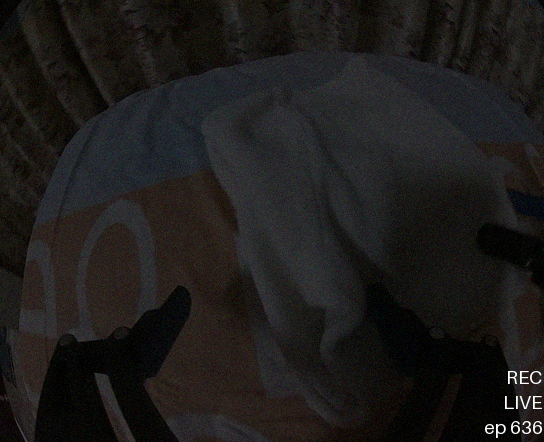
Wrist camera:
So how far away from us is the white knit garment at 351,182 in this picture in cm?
10.8 cm
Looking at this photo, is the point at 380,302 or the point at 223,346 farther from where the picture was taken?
The point at 223,346
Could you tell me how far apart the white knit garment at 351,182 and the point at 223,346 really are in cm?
11.7 cm
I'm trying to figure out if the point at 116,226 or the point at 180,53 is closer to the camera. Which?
The point at 116,226
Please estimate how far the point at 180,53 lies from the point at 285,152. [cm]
48.3 cm
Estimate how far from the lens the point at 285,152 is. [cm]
11.4 cm
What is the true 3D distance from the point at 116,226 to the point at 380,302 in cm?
20.4 cm
